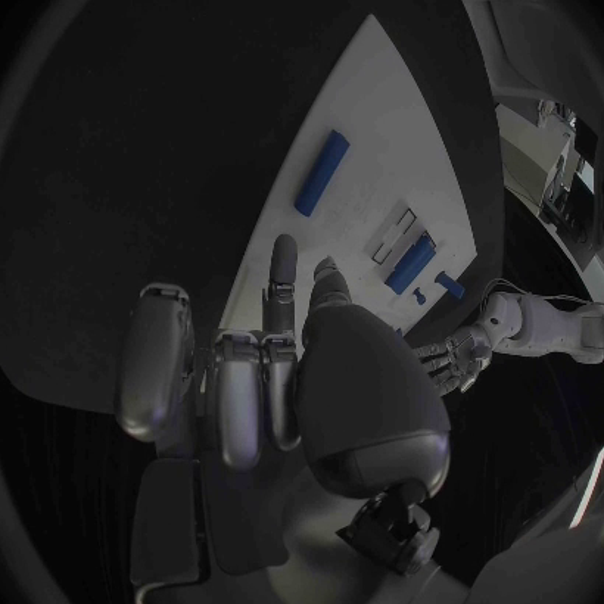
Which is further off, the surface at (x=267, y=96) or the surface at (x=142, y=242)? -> The surface at (x=142, y=242)
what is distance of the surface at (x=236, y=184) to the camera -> 12.5 cm
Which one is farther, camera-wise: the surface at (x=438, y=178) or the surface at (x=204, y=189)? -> The surface at (x=438, y=178)
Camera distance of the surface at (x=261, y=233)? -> 15.1 cm
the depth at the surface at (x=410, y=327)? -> 38.3 cm
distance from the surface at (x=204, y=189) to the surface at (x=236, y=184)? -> 2.3 cm
